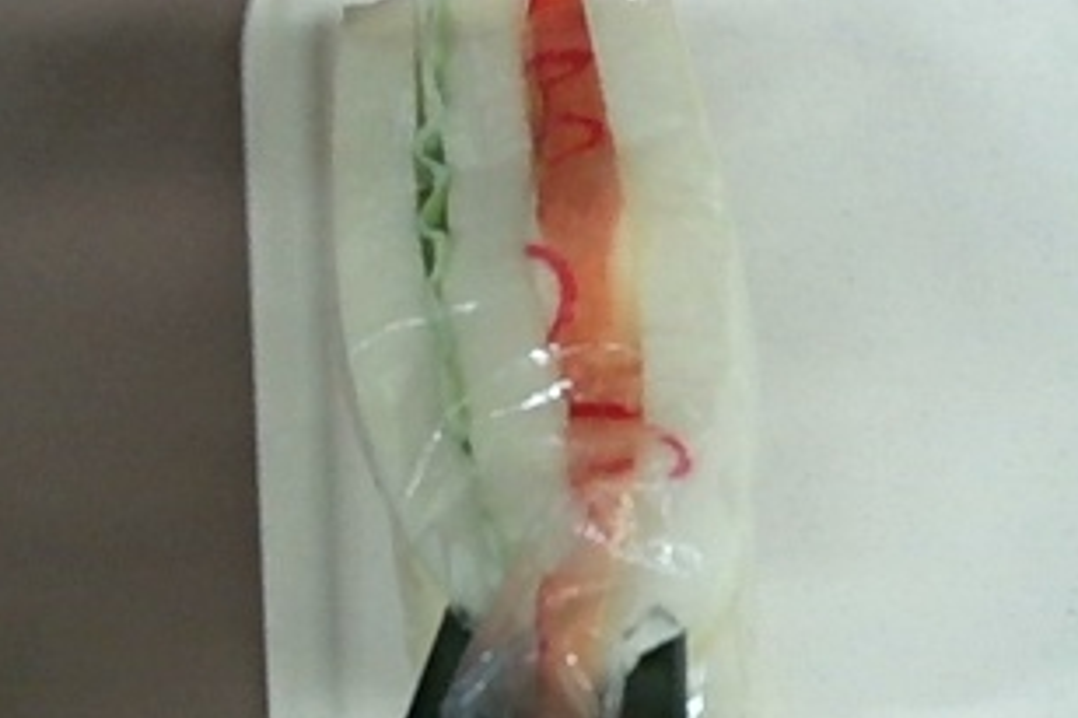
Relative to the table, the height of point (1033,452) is 0.0 cm.
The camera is 25.7 cm above the table.
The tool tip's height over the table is 11.0 cm.
